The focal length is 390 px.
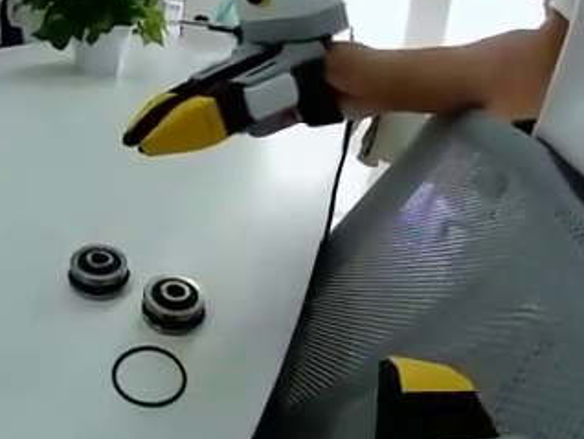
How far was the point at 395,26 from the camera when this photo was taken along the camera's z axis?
17.175ft

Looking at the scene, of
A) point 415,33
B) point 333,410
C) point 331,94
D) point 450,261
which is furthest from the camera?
point 415,33

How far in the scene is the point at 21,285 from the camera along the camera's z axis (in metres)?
0.22

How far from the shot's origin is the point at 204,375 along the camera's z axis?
0.22 meters

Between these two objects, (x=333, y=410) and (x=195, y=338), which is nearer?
(x=333, y=410)

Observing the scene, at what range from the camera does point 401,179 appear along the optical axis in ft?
1.16

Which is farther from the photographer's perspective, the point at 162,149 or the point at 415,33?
the point at 415,33

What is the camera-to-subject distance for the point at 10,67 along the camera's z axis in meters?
0.74

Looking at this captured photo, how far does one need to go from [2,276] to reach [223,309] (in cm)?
16.5

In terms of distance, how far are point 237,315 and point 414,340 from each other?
0.413 ft

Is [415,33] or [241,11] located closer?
[241,11]

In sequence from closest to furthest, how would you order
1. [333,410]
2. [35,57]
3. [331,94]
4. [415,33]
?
[333,410] < [331,94] < [35,57] < [415,33]

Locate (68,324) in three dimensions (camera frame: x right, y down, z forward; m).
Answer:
(-0.138, 0.071, 0.211)

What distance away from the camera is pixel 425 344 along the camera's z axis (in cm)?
20.3

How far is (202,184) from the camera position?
432 mm

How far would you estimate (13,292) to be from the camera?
21.2cm

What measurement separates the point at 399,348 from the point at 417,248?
0.08 metres

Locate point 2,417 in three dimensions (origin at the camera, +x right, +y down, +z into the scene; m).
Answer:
(-0.138, 0.110, 0.140)

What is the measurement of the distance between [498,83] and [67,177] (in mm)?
443

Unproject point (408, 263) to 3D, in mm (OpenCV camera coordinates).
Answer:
(87, 32, 274)

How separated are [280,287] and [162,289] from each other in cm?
10.3

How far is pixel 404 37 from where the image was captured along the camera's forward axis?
17.338ft

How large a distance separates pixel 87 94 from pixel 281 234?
0.53m
